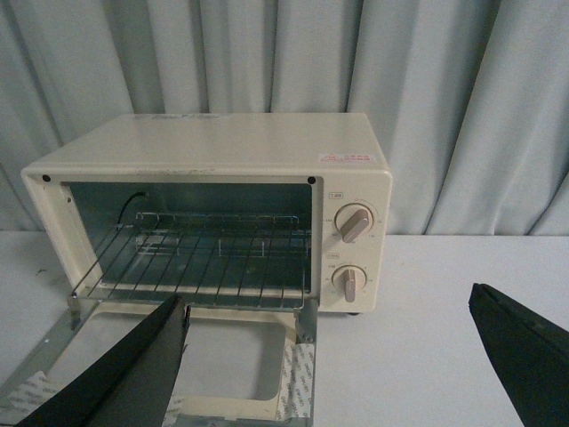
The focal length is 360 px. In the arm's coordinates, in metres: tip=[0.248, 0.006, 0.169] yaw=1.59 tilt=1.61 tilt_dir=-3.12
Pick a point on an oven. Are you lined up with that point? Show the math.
Oven: pixel (252, 215)
Where the gripper would land, going straight down: below the picture
Gap right in the picture ≈ -0.066 m
Gap up in the picture ≈ 0.403 m
Picture right, in the arm's axes = (cos(yaw), sin(yaw)) = (cos(1.59), sin(1.59)) = (-0.019, 1.000)
Picture up, in the arm's axes = (-sin(yaw), cos(yaw)) = (-1.000, -0.019)
Move = gap right · picture right + gap up · picture up = -0.066 · (-0.019, 1.000) + 0.403 · (-1.000, -0.019) = (-0.402, -0.074) m
New position = tip + move = (0.248, 0.006) + (-0.402, -0.074) = (-0.154, -0.068) m
Distance to move = √((-0.402)² + (-0.074)²) = 0.409 m
Lined up (within 0.02 m)? 0.409 ≥ 0.02, so no
